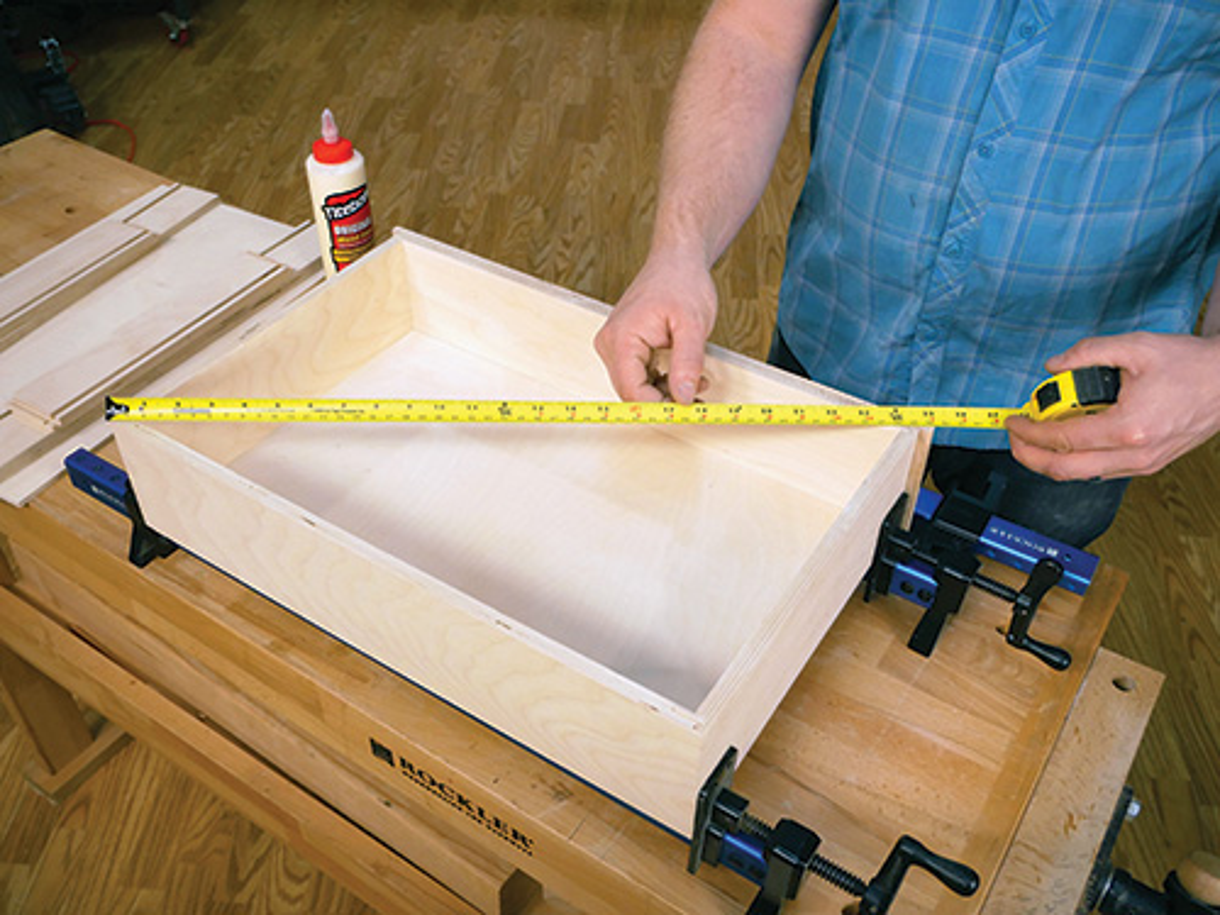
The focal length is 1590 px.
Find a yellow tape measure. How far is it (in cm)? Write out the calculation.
Location: (603, 413)
Opposite edges: (106, 413), (1116, 398)
Span in the image = sqrt((1116 - 106)^2 + (413 - 398)^2) = 1010 px
Real span ≈ 75.7 cm
Depth = focal length * real span / span in the image = 1590 * 75.7 / 1010 = 119.2 cm
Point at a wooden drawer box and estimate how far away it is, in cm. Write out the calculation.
Location: (533, 518)
Opposite edges: (115, 430), (825, 620)
Span in the image = sqrt((825 - 115)^2 + (620 - 430)^2) = 735 px
Real span ≈ 55.0 cm
Depth = focal length * real span / span in the image = 1590 * 55.0 / 735 = 119.0 cm
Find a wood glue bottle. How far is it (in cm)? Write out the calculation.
Location: (340, 198)
Opposite edges: (328, 108), (347, 264)
Span in the image = sqrt((347 - 328)^2 + (264 - 108)^2) = 157 px
Real span ≈ 13.6 cm
Depth = focal length * real span / span in the image = 1590 * 13.6 / 157 = 137.7 cm
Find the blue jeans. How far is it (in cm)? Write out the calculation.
Location: (1016, 479)
Opposite edges: (767, 359), (1106, 528)
Span in the image = sqrt((1106 - 767)^2 + (528 - 359)^2) = 379 px
Real span ≈ 33.5 cm
Depth = focal length * real span / span in the image = 1590 * 33.5 / 379 = 140.5 cm
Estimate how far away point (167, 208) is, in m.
1.594
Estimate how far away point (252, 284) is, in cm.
148.6
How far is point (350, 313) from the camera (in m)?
1.330
